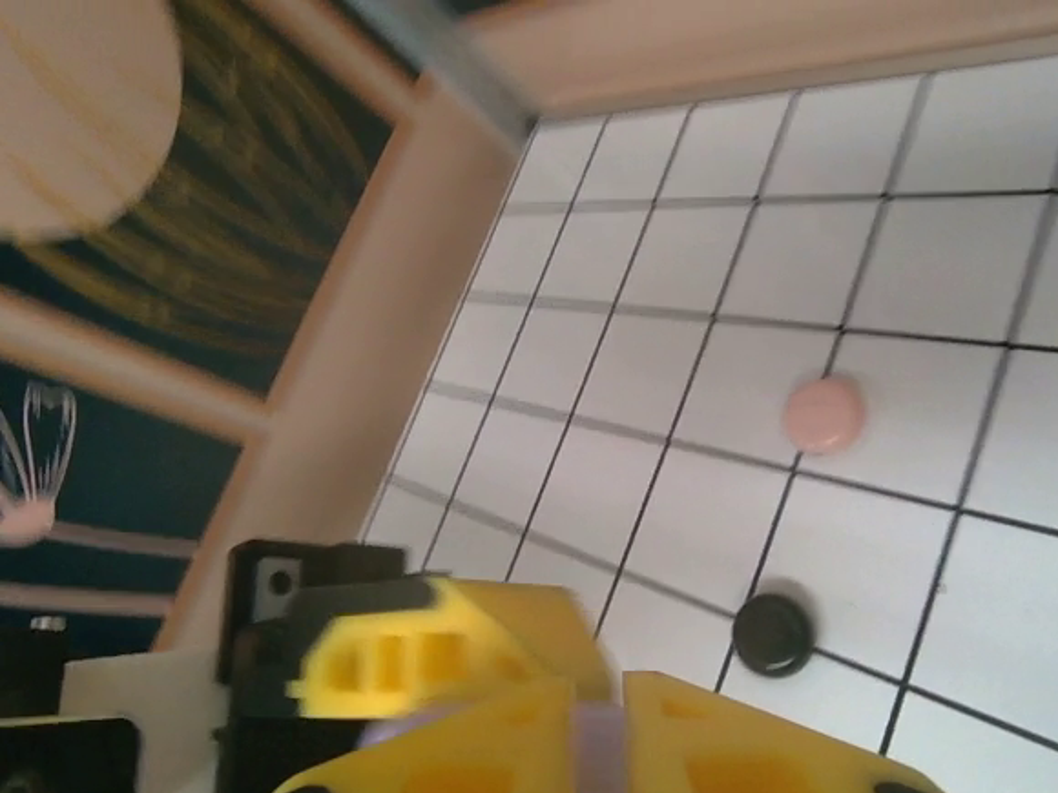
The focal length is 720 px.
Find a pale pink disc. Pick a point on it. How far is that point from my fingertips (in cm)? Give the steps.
Where the fingertips would meet: at (599, 710), depth ≈ 9.3 cm
Pale pink disc: at (825, 414), depth ≈ 44.2 cm
Forward = object depth - fingertip depth = 44.2 - 9.3 = 34.9 cm
Right of the fingertips ≈ 14.7 cm
Down from the fingertips ≈ -5.3 cm
Straight-line distance = sqrt(forward^2 + right^2 + down^2) = sqrt(34.9^2 + 14.7^2 + (-5.3)^2) = 38.2 cm
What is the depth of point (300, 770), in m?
0.16
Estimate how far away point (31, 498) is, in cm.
56.4
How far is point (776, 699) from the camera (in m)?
0.42
